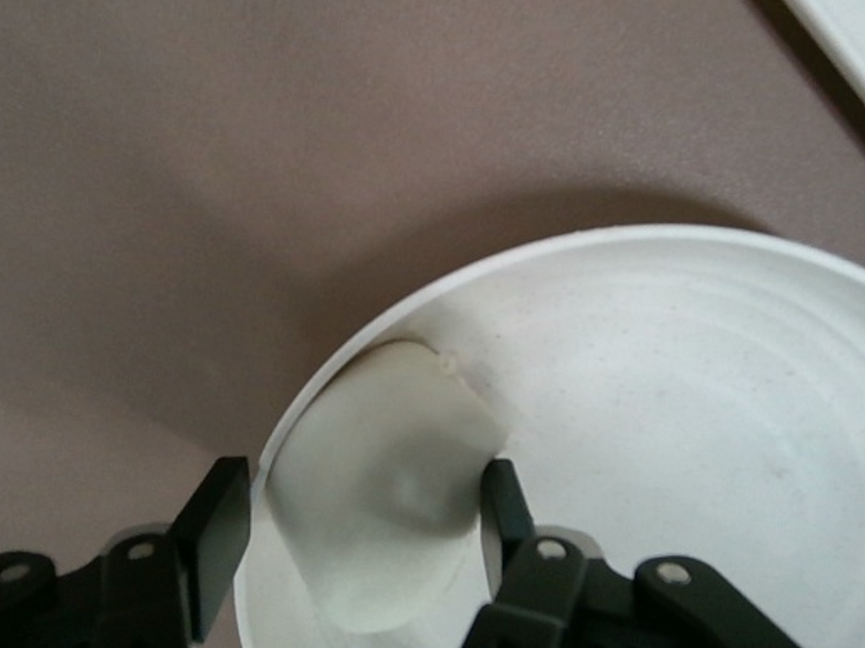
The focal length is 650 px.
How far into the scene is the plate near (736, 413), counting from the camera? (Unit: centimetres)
Depth: 16.6 cm.
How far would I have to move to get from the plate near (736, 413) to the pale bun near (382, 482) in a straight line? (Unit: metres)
About 0.094 m.
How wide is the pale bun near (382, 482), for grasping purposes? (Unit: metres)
About 0.056 m, judging by the image.
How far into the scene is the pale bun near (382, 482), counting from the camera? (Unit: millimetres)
Looks like 140 mm.
